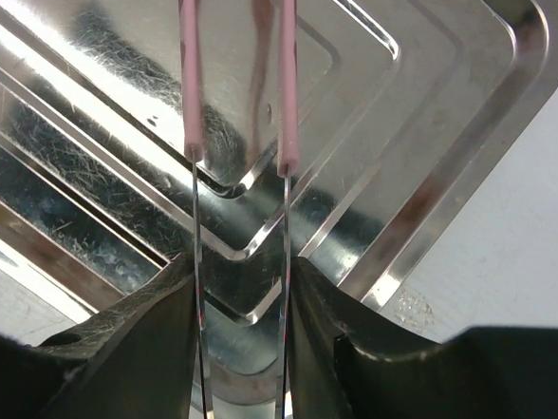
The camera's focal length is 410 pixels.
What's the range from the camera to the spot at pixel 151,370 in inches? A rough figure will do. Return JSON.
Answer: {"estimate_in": 3}
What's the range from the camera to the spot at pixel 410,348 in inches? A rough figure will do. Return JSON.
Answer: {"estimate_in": 3}
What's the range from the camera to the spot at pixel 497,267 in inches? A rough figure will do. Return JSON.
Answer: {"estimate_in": 9}
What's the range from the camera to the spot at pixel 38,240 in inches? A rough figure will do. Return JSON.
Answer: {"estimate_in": 7}
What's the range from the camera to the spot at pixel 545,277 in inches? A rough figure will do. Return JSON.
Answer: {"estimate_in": 9}
